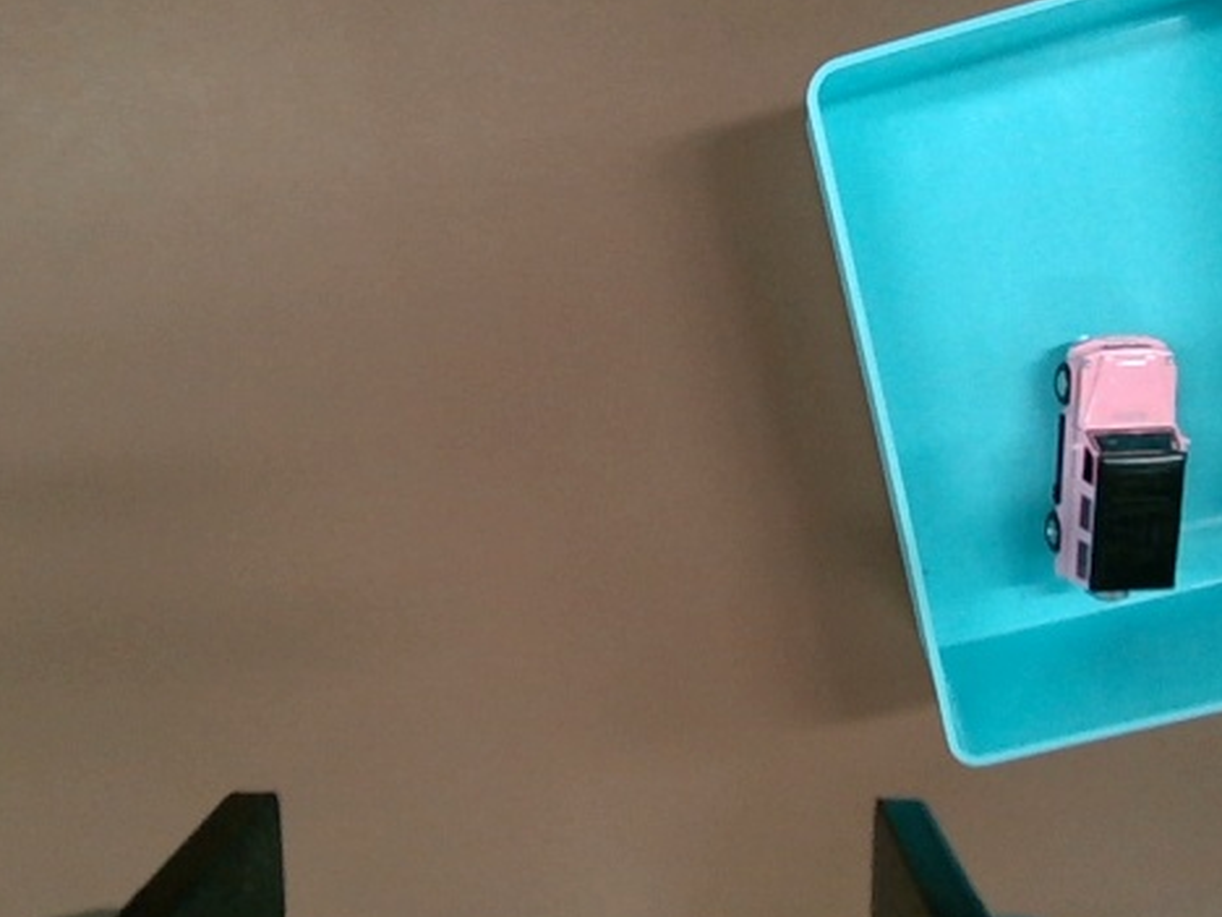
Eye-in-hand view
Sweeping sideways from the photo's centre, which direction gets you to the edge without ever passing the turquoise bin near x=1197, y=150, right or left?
left
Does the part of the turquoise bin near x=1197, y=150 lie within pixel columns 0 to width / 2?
no
